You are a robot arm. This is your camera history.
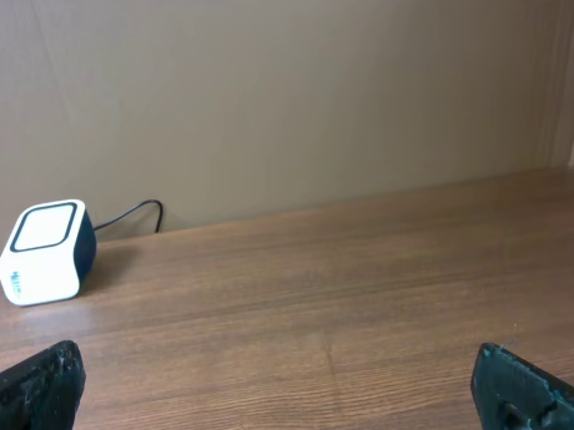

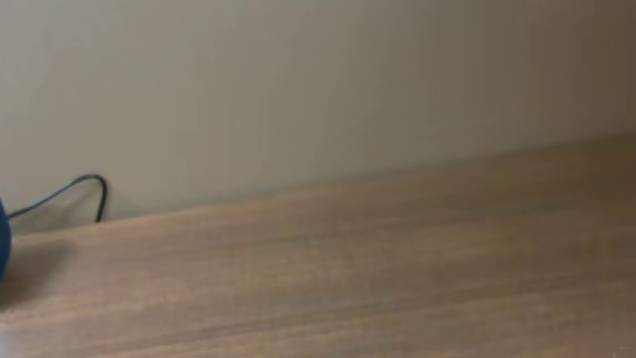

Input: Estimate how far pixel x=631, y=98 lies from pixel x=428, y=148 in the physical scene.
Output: roughly 23.9 cm
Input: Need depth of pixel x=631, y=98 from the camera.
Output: Estimated at 68.9 cm.
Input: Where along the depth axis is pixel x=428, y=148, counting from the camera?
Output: 66.8 cm or so.
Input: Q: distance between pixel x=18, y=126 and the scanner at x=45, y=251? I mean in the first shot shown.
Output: Looks like 21.0 cm.
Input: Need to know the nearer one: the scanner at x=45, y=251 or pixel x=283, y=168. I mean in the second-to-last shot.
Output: The scanner at x=45, y=251, by the look of it.
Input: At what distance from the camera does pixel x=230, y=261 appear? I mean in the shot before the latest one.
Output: Close to 52.3 cm.
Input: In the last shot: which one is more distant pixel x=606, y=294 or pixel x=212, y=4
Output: The more distant is pixel x=212, y=4.
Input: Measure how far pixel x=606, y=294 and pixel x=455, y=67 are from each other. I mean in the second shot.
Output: Around 29.9 cm.
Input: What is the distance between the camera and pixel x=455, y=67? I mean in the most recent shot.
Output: It's roughly 63.9 cm from the lens.
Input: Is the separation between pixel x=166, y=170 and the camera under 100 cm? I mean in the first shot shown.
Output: Yes.
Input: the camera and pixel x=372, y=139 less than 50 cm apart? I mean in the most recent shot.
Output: No.
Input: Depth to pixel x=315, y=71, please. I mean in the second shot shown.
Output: 61.3 cm from the camera.
